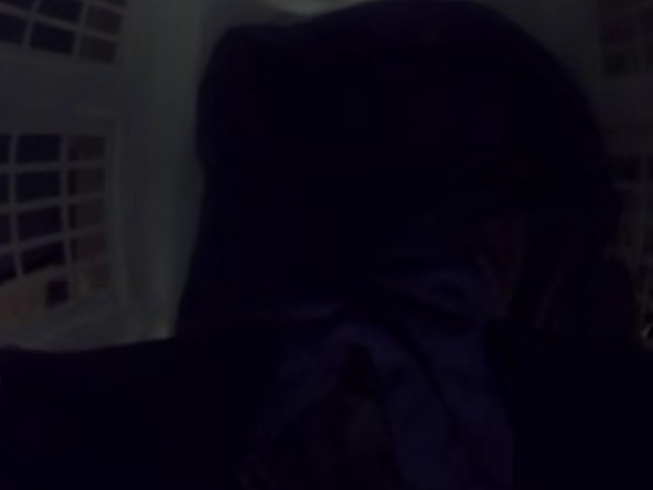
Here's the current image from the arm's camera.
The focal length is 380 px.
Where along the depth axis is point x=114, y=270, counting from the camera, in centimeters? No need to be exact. 23cm.
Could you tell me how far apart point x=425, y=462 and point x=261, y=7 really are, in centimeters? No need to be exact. 27cm.
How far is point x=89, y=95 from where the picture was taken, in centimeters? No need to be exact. 19cm.
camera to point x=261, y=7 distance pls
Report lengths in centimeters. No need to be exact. 22cm.
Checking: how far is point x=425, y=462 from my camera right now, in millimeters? 134mm.
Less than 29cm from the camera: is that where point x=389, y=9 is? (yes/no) Yes.
